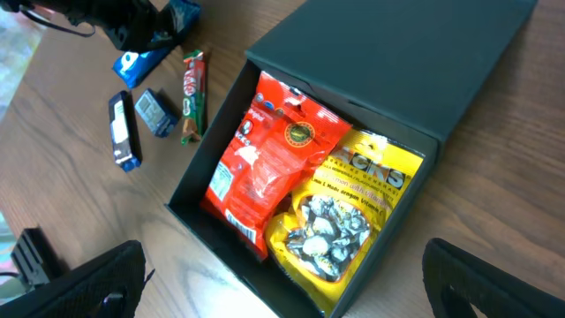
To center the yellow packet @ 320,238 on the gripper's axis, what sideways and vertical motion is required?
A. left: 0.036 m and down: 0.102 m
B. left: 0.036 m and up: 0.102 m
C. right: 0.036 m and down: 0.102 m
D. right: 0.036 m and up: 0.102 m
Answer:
C. right: 0.036 m and down: 0.102 m
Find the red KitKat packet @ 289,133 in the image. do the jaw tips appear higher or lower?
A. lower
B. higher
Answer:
A. lower
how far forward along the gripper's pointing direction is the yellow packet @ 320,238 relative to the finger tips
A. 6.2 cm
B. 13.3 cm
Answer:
B. 13.3 cm
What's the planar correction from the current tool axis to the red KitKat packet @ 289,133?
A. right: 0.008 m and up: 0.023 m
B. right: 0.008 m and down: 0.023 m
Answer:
B. right: 0.008 m and down: 0.023 m
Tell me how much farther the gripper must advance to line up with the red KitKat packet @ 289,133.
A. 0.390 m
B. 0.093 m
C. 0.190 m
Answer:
C. 0.190 m
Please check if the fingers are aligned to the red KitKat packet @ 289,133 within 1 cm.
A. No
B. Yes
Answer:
A. No
